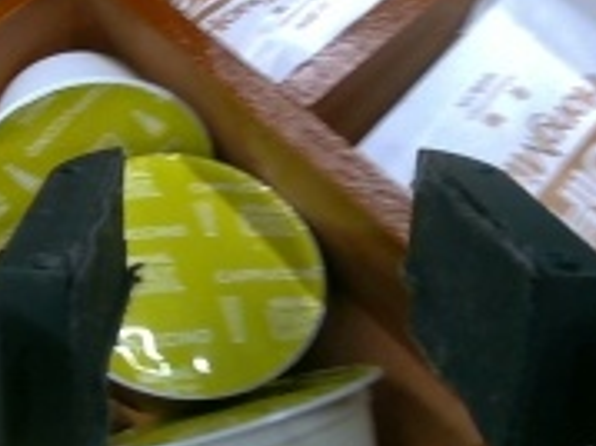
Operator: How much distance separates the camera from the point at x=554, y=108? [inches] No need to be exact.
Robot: 5
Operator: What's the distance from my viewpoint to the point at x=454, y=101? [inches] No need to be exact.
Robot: 5
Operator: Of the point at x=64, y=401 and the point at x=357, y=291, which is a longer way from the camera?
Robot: point at x=357, y=291
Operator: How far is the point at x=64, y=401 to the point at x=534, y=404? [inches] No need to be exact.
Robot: 2
